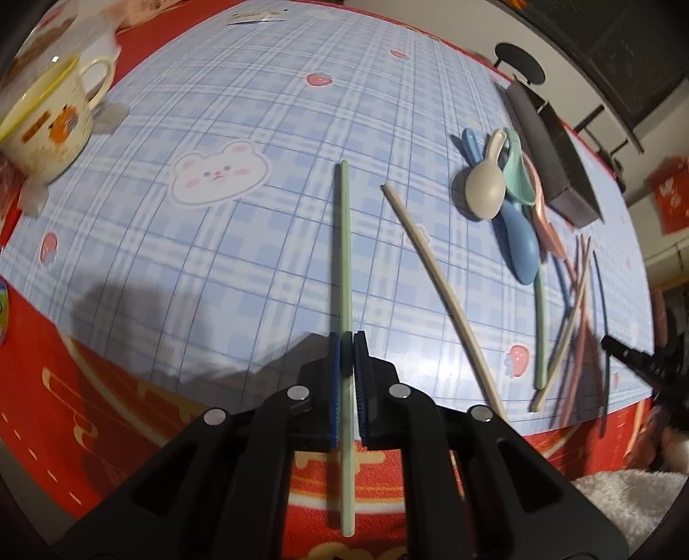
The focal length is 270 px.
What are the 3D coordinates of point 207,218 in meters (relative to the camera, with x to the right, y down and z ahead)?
(-0.080, -0.034, 0.138)

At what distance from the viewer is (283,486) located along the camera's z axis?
41 millimetres

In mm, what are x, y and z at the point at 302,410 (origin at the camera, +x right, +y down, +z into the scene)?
(-12, 38, 68)

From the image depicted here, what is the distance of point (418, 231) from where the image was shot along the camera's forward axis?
0.164 meters

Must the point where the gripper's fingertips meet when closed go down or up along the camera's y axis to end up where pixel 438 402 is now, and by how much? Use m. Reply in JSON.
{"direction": "down", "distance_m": 0.039}

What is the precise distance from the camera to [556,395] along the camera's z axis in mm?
159

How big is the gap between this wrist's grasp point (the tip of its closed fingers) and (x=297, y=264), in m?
0.050

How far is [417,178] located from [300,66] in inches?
6.78

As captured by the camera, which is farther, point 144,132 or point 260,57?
point 260,57

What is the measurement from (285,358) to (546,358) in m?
0.205

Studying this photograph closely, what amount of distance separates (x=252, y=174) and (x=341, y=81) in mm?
147

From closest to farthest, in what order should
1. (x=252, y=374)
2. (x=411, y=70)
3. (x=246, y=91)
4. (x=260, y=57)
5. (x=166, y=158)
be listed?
(x=252, y=374) → (x=166, y=158) → (x=246, y=91) → (x=260, y=57) → (x=411, y=70)

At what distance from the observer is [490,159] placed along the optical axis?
20.8 cm

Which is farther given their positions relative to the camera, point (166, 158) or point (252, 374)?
point (166, 158)

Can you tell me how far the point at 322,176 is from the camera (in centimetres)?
16.5

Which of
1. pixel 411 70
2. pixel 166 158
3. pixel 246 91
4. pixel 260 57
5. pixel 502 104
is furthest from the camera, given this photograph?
pixel 502 104

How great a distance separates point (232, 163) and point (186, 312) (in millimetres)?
100

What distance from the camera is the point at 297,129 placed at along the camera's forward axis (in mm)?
174

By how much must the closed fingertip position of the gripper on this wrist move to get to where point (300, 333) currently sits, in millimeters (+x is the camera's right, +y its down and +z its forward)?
(-22, -6, 2)

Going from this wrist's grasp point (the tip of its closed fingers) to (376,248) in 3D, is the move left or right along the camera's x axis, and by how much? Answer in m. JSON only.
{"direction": "right", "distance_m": 0.019}

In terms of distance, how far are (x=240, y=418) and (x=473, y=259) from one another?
0.172 m

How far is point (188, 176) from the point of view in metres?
0.143

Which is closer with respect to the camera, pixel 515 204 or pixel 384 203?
pixel 384 203

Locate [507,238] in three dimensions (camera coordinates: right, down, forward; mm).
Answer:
(136, -32, 191)

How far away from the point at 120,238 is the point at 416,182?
209 millimetres

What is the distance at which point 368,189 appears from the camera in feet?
0.558

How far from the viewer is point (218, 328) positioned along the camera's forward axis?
0.404 feet
